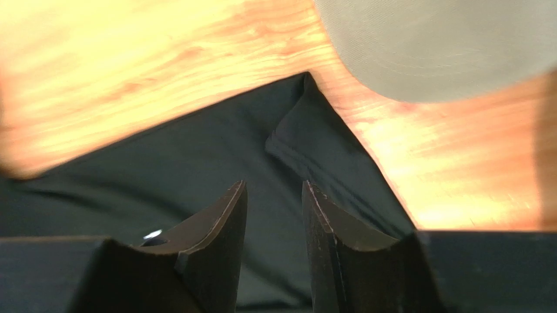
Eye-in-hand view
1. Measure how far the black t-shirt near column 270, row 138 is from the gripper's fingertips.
Distance is 8.5 cm.
